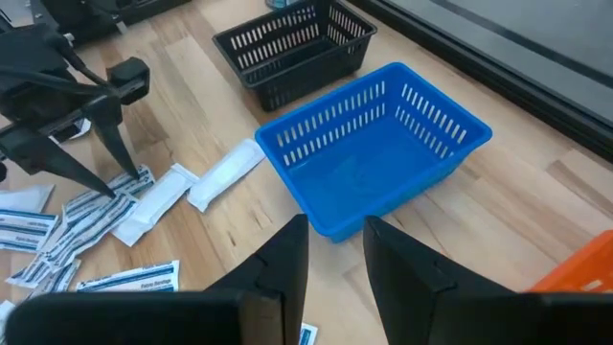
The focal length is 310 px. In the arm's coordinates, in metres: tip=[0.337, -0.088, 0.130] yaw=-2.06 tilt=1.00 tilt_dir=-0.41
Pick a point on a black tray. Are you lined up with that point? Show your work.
Black tray: pixel (288, 48)
Spot straight below the gripper: (348, 319)
Offset right in the picture ≈ -0.054 m
Offset up in the picture ≈ 0.321 m
Picture right, in the arm's axes = (cos(yaw), sin(yaw)) = (cos(-2.06), sin(-2.06)) = (-0.470, -0.883)
Picture up, in the arm's axes = (-sin(yaw), cos(yaw)) = (0.883, -0.470)
Move = offset right · picture right + offset up · picture up = -0.054 · (-0.470, -0.883) + 0.321 · (0.883, -0.470) = (0.309, -0.103) m
Goal = tip + move = (0.337, -0.088) + (0.309, -0.103) = (0.646, -0.191) m
Distance to move = √(0.309² + (-0.103)²) = 0.326 m
Lined up (within 0.02 m)? 0.326 ≥ 0.02, so no
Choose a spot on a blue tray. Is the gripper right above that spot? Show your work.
Blue tray: pixel (378, 139)
Spot straight below the gripper: (348, 319)
Offset right in the picture ≈ 0.041 m
Offset up in the picture ≈ 0.163 m
Picture right, in the arm's axes = (cos(yaw), sin(yaw)) = (cos(-2.06), sin(-2.06)) = (-0.470, -0.883)
Picture up, in the arm's axes = (-sin(yaw), cos(yaw)) = (0.883, -0.470)
Move = offset right · picture right + offset up · picture up = 0.041 · (-0.470, -0.883) + 0.163 · (0.883, -0.470) = (0.125, -0.113) m
Goal = tip + move = (0.337, -0.088) + (0.125, -0.113) = (0.462, -0.201) m
Distance to move = √(0.125² + (-0.113)²) = 0.169 m
Lined up (within 0.02 m)? 0.169 ≥ 0.02, so no
